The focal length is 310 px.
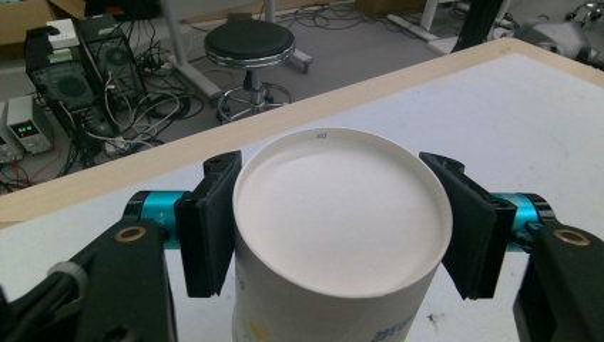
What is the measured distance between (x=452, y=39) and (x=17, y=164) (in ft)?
8.195

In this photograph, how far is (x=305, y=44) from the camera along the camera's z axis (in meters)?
2.029

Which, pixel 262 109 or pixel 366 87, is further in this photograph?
pixel 262 109

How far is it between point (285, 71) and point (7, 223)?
1607 millimetres

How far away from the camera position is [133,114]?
4.595 feet

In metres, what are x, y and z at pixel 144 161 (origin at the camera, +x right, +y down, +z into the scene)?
(-0.181, -0.010, 0.354)

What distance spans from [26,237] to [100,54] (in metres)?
1.292

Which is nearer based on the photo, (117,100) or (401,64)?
(117,100)

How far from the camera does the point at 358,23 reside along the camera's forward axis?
2308 millimetres

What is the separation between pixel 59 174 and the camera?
1216mm

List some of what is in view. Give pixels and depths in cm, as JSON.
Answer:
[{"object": "topmost cup", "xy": [342, 207], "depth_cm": 8.7}]

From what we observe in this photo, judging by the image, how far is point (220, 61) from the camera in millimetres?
1017

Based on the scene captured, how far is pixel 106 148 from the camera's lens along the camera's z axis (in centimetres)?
125.1

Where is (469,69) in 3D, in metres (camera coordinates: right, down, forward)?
(0.273, -0.166, 0.502)

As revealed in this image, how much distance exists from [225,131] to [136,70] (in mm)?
1238

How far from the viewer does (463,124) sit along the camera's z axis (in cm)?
39.4

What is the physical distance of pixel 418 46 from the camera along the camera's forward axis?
205.7 cm
